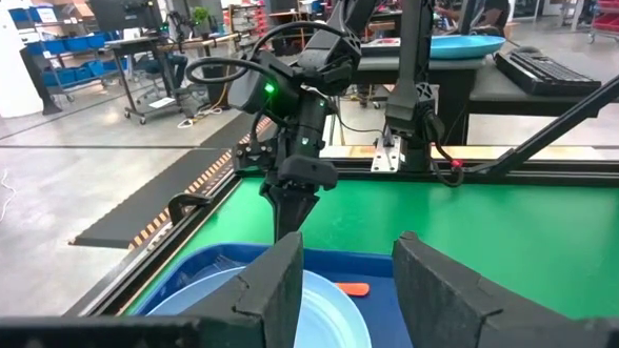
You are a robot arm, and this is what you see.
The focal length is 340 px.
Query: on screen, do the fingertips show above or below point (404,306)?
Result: The fingertips appear above point (404,306) in the photo.
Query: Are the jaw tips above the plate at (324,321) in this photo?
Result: Yes.
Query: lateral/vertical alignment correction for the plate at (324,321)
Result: Adjust 0.2 centimetres to the left and 20.9 centimetres down.
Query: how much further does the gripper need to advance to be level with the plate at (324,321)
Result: 20.2 centimetres in the pointing direction.
